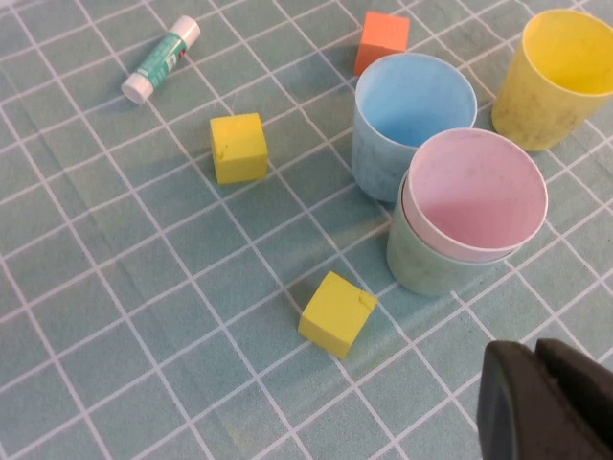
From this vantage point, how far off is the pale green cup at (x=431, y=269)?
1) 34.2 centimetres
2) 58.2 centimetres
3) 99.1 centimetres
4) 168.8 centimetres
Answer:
1) 34.2 centimetres
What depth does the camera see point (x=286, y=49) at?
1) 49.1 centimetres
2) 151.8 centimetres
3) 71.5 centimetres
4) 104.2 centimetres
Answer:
1) 49.1 centimetres
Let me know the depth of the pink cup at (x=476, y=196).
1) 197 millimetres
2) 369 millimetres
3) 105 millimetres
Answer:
2) 369 millimetres
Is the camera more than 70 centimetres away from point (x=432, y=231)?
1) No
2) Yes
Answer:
1) No
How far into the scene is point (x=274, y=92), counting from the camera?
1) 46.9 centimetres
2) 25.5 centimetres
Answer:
1) 46.9 centimetres
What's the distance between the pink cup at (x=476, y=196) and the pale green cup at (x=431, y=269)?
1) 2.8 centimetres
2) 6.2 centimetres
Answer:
2) 6.2 centimetres
